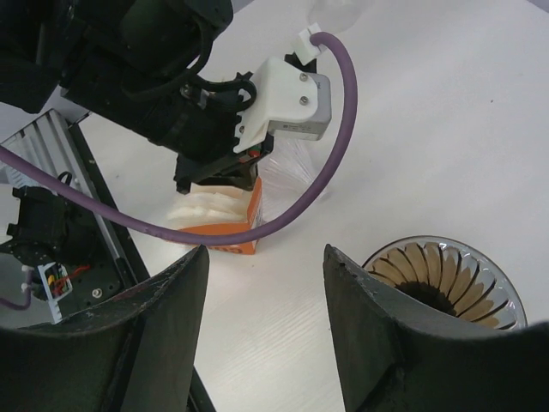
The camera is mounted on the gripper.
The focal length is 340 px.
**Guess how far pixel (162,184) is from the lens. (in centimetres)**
53.7 cm.

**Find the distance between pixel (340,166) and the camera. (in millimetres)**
480 mm.

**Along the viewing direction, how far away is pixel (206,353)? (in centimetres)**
43.5 cm.

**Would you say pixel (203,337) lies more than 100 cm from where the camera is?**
No.

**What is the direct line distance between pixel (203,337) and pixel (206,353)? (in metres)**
0.020 m.

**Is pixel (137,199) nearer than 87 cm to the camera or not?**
Yes.

